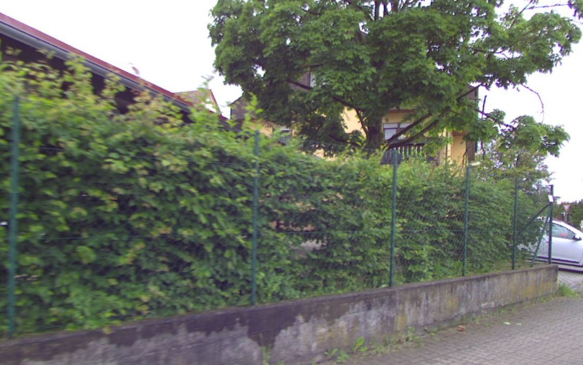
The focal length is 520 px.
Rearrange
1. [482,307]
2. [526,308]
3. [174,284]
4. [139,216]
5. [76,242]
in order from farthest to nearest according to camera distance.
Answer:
[526,308] → [482,307] → [174,284] → [139,216] → [76,242]

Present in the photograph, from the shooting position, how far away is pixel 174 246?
4.58 m

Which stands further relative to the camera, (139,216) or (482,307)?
(482,307)

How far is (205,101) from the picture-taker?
4.97 meters

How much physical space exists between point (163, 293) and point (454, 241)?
5.54 m

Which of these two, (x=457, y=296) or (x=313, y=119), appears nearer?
(x=457, y=296)

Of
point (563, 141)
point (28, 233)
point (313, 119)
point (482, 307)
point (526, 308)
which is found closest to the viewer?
point (28, 233)

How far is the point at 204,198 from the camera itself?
4763 mm

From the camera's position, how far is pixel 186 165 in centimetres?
470

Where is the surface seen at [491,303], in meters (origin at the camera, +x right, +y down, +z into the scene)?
(3.09, 1.81, 8.17)

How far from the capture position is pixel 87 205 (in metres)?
4.15

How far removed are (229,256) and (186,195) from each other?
2.45ft

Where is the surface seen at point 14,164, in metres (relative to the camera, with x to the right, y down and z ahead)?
(-1.83, -0.12, 3.38)

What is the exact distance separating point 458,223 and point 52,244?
6.21m

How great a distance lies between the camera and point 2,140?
3.75 m

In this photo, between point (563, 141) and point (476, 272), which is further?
point (563, 141)

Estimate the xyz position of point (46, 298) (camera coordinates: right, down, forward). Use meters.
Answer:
(-1.82, 0.82, 3.73)

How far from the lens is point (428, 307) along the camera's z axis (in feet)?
21.6

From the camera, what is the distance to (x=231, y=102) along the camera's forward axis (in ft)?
16.6

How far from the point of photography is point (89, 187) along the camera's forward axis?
4032mm

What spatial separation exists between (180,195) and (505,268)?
7479mm

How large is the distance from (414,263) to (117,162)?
495cm

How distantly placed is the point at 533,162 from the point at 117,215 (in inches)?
2016
